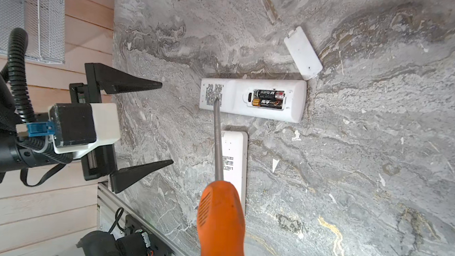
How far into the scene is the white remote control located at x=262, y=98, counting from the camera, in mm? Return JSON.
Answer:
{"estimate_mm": 310}
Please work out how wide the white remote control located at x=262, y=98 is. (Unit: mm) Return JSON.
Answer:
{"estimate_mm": 48}
